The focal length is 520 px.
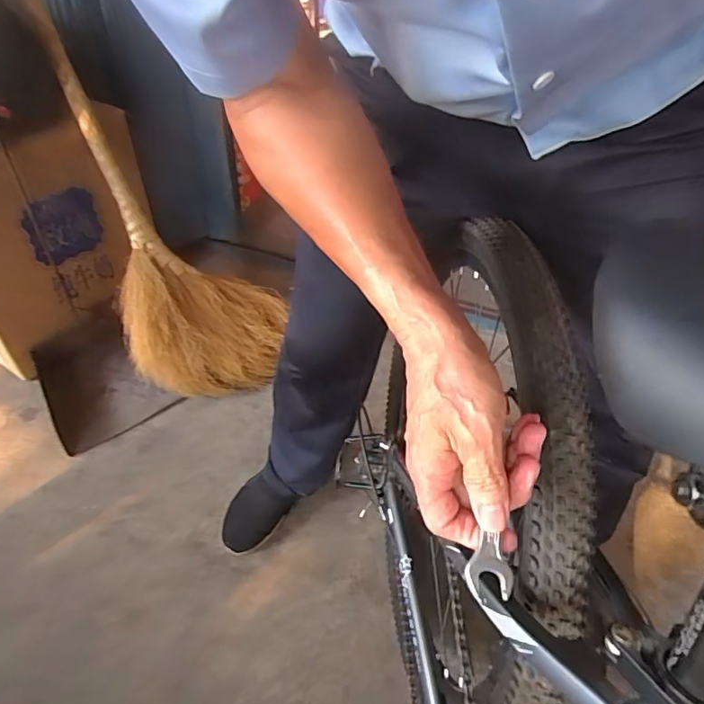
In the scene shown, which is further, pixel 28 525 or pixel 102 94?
pixel 102 94

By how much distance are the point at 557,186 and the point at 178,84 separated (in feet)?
3.995

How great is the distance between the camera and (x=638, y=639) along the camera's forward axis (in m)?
0.260

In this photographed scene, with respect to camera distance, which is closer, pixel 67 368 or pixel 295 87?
pixel 295 87

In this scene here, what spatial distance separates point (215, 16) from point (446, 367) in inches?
8.86

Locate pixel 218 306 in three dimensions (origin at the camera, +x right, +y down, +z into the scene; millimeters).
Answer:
(-285, -97, 1101)

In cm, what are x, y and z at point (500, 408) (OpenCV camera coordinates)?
(8.3, 3.2, 29.5)

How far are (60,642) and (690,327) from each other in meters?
0.866

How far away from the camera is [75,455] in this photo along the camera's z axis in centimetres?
98.0

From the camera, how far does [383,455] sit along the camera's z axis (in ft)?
2.082

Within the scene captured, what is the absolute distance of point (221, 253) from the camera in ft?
4.782

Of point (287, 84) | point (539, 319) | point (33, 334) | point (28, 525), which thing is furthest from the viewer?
point (33, 334)

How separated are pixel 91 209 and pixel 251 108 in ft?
3.059

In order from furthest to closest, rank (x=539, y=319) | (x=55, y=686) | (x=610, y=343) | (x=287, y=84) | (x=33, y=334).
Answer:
(x=33, y=334)
(x=55, y=686)
(x=539, y=319)
(x=287, y=84)
(x=610, y=343)

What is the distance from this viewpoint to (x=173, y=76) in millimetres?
1329

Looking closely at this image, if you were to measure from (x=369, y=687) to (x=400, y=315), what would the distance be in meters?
0.611

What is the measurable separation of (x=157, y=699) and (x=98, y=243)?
901mm

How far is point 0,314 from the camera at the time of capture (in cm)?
100.3

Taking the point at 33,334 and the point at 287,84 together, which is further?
the point at 33,334

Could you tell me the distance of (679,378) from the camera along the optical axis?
20.2 centimetres

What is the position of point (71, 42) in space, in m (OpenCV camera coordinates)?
(-0.598, -0.658, 1.101)

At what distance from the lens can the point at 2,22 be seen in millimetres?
908

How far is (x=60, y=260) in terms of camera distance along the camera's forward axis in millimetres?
1060
